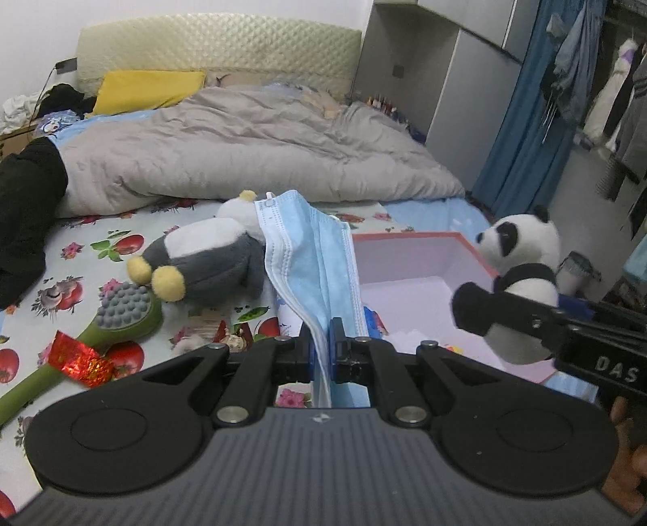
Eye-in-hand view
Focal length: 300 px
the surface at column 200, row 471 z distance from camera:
4 centimeters.
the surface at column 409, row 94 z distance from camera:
187 centimeters.
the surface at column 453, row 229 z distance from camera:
80 centimeters.
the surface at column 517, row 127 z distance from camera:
181 centimeters.
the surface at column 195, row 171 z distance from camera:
62 centimeters.
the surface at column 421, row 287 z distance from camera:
59 centimeters.
